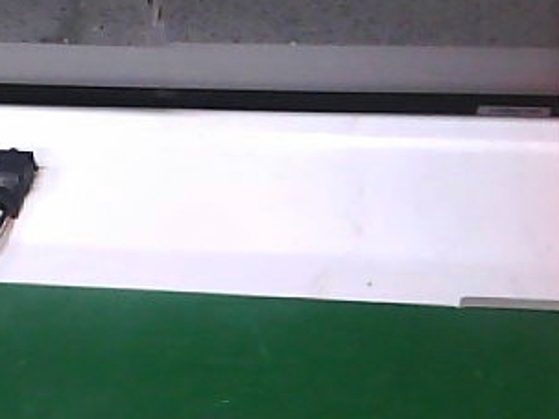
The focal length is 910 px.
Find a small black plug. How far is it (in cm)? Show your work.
Pixel: (13, 172)
Opposite edges: (2, 211), (20, 151)
Apparent size = √((20 - 2)² + (211 - 151)²) = 63 px
True size ≈ 3.7 cm
Distance from the camera = focal length × true size / apparent size = 910 × 3.7 / 63 = 53.4 cm
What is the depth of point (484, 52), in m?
0.48
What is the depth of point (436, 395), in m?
0.34
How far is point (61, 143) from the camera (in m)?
0.53
